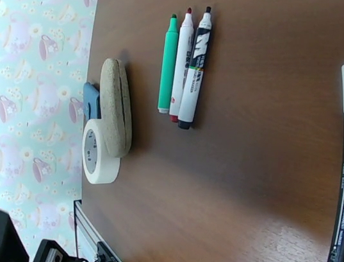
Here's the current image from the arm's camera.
Operator: Which has the larger distance to the camera, the bench at (288, 4) or the spot at pixel (26, 34)? Reply in plain English.
Robot: The spot at pixel (26, 34) is farther.
Operator: Checking: how far is the spot at pixel (195, 119) from my camera right now? Roughly is fine. Reply in plain English.
Robot: It's 0.29 m away.
Operator: the depth at the spot at pixel (186, 220)? Roughly is fine. Reply in plain English.
Robot: It's about 0.30 m away.
Operator: How far is the bench at (288, 4) away from the spot at pixel (195, 119)? Roughly is fine. Reply in plain English.
Robot: I'd say 0.15 m.
Operator: Which one is less deep in the scene, the spot at pixel (27, 185) or the spot at pixel (331, 223)? Reply in plain English.
Robot: It's the spot at pixel (331, 223).
